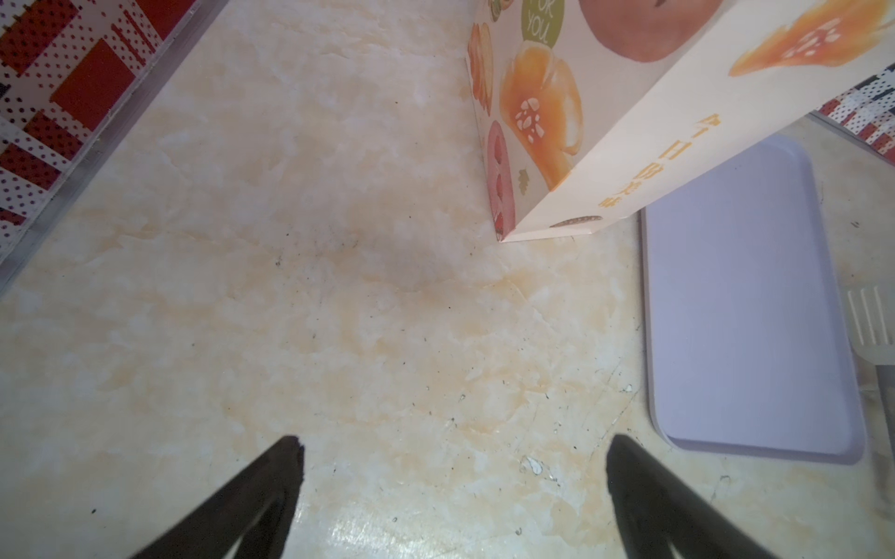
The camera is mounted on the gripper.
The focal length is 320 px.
<question>What planar nudge makes the fingers point straight at the paper bag near (x=605, y=121)? Answer in inches. Just the number. Use signs: + is right and down.</question>
<answer>[3.2, -3.2]</answer>
<question>How far off are the gripper fingertips from the flat lilac tray near (x=735, y=315)? Answer in inches. Just the number.</question>
<answer>16.0</answer>
<question>Would the paper bag near (x=605, y=121) remain out ahead of the end effector after it moves 7 inches forward?</question>
<answer>No.</answer>
